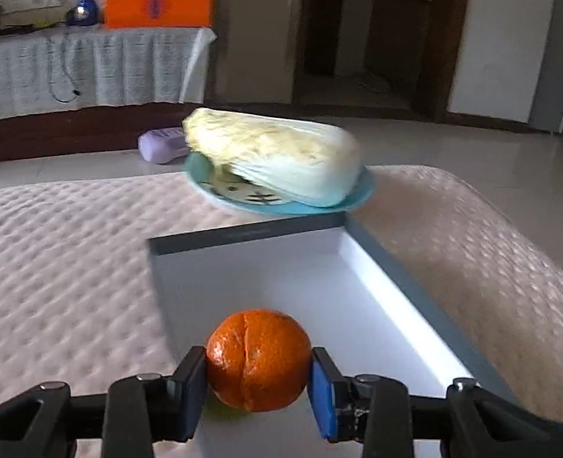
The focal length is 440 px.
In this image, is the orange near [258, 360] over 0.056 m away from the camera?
Yes.
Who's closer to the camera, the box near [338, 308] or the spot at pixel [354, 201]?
The box near [338, 308].
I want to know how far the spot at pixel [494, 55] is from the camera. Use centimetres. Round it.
236 cm.
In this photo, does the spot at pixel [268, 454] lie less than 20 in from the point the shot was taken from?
Yes.
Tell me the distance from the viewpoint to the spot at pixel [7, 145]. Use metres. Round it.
1.50 m.
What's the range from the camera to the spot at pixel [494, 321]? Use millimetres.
339 mm.
